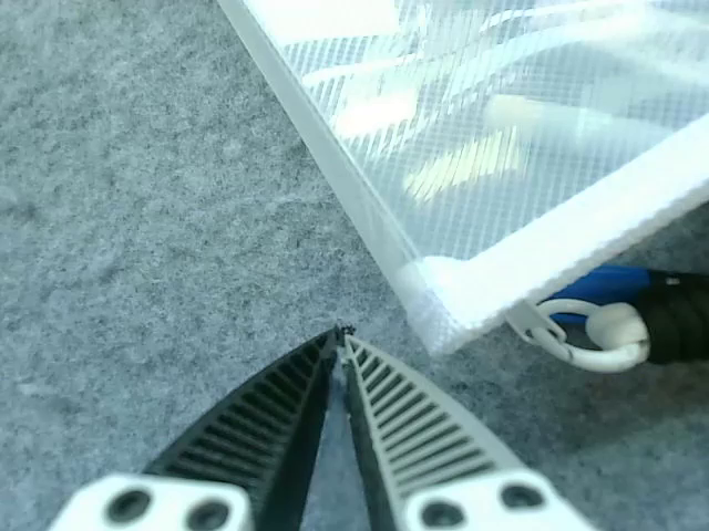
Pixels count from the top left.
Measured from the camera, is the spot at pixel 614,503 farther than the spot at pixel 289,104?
no
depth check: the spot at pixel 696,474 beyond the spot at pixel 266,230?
no
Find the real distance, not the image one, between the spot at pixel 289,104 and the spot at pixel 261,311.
Roughly 0.066 m.
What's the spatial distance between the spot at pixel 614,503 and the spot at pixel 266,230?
About 0.119 m.
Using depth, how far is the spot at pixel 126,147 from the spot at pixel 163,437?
About 0.095 m, straight-line.
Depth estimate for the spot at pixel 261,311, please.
Looks like 0.150 m.
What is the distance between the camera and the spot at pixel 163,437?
About 0.151 m.
